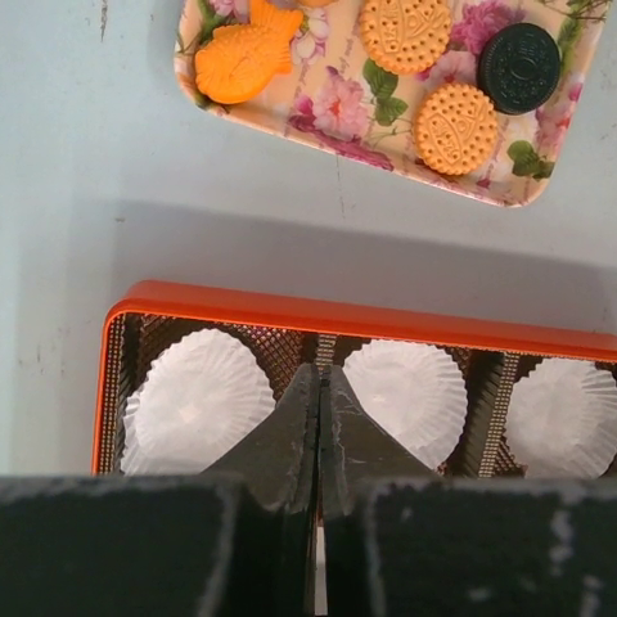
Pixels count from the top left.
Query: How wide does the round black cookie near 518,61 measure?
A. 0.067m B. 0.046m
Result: B. 0.046m
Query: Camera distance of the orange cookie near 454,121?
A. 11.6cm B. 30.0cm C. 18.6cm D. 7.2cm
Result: B. 30.0cm
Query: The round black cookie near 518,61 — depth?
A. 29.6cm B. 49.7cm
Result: A. 29.6cm
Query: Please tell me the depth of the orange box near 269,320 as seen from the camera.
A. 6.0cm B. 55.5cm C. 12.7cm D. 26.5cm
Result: D. 26.5cm
